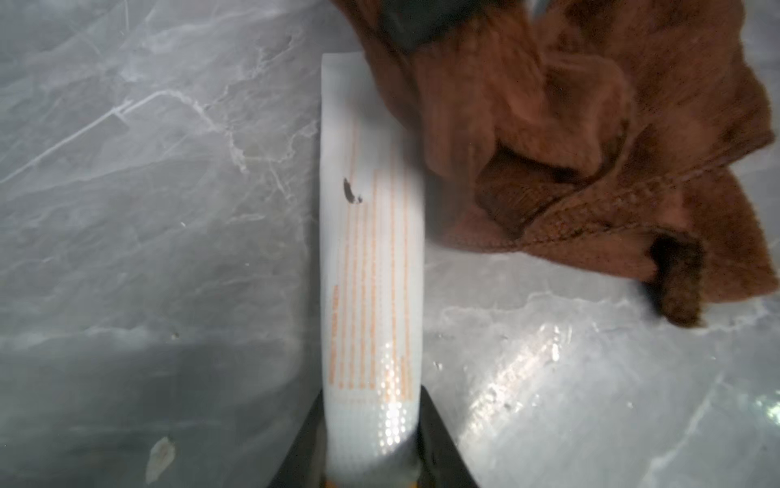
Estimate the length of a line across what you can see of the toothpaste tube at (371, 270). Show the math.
True size: about 3.5 cm
Opposite edges: (320, 270), (423, 270)
Size in pixels = 423 - 320 = 103 px
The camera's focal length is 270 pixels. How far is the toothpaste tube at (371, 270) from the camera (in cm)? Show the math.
Depth = focal length * true size / size in pixels = 270 * 3.5 / 103 = 9.2 cm
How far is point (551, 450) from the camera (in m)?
0.09
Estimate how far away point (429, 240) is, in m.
0.11
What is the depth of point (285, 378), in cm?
9.8
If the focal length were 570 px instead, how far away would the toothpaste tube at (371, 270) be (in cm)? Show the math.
Depth = focal length * true size / size in pixels = 570 * 3.5 / 103 = 19.4 cm
